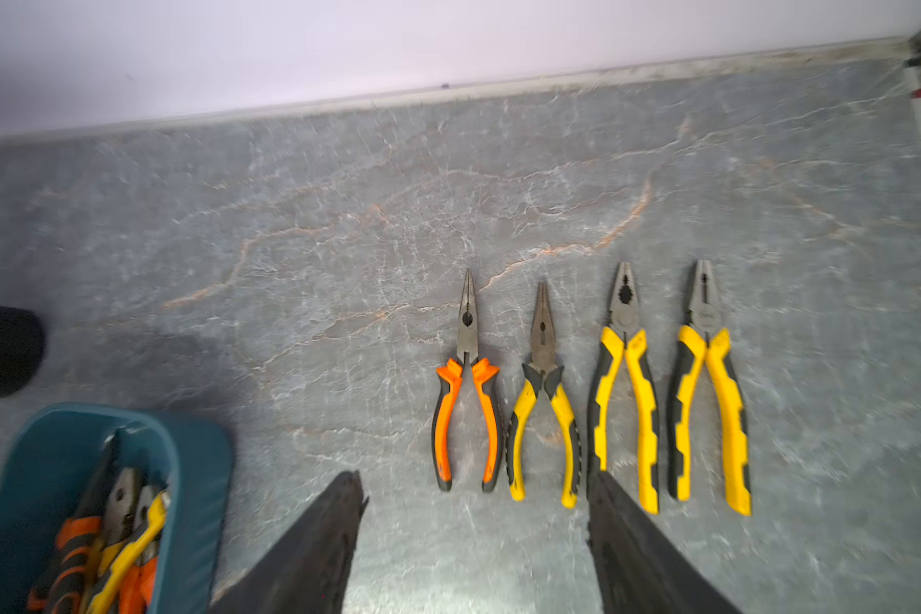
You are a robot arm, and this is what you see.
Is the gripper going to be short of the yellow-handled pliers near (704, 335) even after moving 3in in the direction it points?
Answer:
Yes.
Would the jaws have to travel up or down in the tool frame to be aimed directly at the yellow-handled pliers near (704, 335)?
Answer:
Move the gripper down.
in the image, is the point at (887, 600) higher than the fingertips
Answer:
No.
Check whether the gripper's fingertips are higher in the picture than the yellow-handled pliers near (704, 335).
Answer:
No.
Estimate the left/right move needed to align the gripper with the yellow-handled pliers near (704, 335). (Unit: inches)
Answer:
From here, 7.1in to the right.
